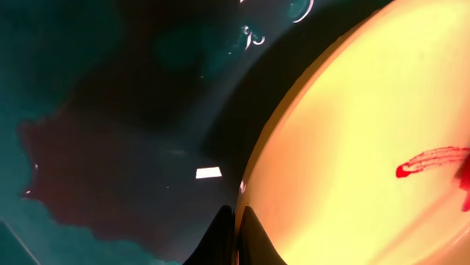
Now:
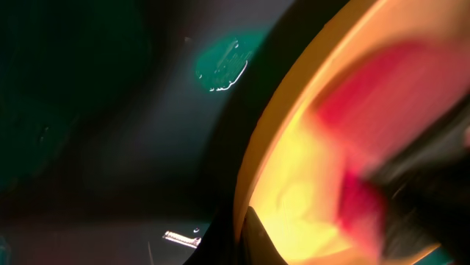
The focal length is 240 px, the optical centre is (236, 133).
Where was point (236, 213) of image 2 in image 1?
on the gripper
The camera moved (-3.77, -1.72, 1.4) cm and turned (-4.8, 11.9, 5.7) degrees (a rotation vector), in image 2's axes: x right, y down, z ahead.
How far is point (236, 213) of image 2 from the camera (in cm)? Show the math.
Same point in image 1: it moves with the camera, so can't triangulate
Depth ~ 8.3 cm
